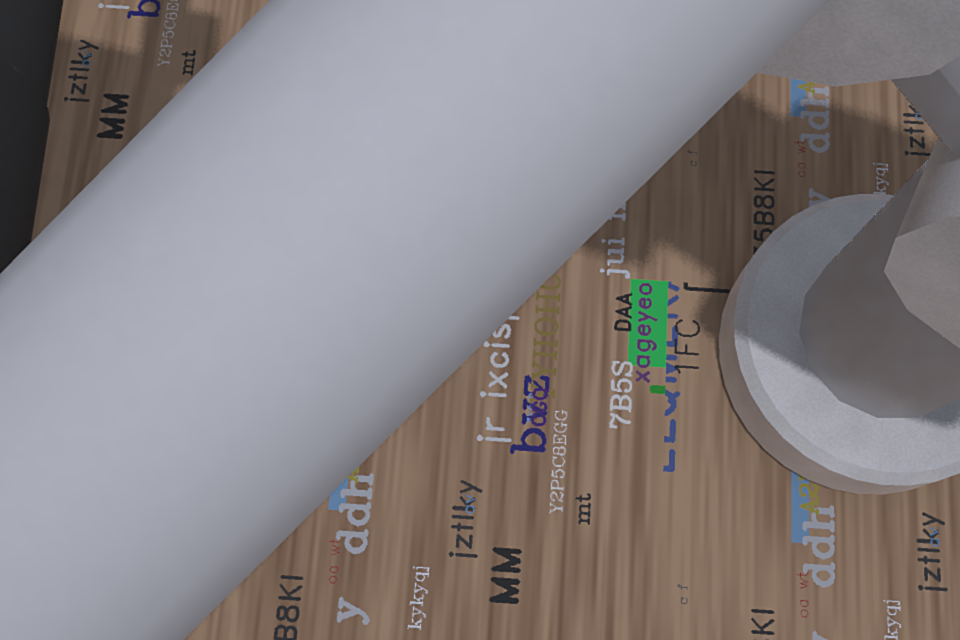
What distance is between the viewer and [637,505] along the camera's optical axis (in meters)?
0.424

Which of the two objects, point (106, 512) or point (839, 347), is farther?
point (839, 347)

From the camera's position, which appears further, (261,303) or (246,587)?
(246,587)

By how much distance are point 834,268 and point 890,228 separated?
0.055 metres

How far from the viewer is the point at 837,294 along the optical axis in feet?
1.190

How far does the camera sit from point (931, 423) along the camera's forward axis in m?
0.397

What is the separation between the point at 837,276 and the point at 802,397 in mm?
52

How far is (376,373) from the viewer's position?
6.61 inches

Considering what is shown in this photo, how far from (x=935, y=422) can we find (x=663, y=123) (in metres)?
0.270

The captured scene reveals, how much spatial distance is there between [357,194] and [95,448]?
0.169ft

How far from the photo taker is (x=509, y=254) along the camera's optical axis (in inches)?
6.62

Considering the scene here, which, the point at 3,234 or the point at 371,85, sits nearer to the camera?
the point at 371,85

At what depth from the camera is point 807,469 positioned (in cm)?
41.1

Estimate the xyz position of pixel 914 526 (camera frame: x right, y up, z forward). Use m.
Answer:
(0.162, -0.077, 0.422)

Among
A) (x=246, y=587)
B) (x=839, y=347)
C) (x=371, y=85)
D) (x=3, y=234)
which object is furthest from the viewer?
(x=246, y=587)

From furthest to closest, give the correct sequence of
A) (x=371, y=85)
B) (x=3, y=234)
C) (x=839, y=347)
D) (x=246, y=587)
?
(x=246, y=587)
(x=839, y=347)
(x=3, y=234)
(x=371, y=85)

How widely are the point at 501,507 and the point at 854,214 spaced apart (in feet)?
0.559

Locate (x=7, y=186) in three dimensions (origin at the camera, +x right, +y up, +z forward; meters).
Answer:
(-0.094, 0.027, 0.224)

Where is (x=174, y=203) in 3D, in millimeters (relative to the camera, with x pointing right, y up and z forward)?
(-43, 17, 160)

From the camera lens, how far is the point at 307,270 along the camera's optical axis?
0.519 ft

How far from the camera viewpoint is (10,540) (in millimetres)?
160

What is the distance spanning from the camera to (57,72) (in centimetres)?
47.1
